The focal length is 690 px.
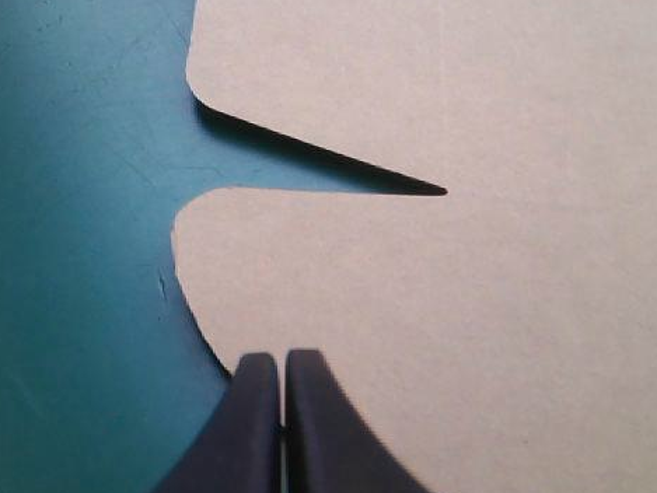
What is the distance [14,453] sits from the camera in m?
0.210

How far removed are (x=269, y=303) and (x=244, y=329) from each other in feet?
0.040

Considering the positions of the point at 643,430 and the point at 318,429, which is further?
the point at 643,430

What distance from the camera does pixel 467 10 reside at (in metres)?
0.283

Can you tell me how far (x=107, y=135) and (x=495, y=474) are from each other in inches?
6.94

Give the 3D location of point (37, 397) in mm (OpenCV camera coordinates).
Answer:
(-92, 48, 216)

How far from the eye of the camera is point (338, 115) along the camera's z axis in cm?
26.1

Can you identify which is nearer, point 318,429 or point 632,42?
point 318,429

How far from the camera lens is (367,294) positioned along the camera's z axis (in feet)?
0.769

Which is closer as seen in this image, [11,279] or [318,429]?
[318,429]

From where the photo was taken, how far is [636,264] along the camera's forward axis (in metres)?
0.242

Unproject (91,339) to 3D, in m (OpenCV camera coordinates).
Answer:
(-0.078, 0.031, 0.224)

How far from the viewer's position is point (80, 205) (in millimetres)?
243

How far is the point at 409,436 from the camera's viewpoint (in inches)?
8.55

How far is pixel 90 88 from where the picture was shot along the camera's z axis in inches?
10.32

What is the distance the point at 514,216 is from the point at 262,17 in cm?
12.7

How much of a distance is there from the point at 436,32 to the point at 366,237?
9.4cm

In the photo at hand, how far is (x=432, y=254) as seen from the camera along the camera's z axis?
0.790 ft

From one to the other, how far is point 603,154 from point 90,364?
0.193 meters

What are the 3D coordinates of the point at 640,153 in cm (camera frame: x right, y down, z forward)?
(11.2, -3.4, 26.0)

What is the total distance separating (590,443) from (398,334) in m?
0.064
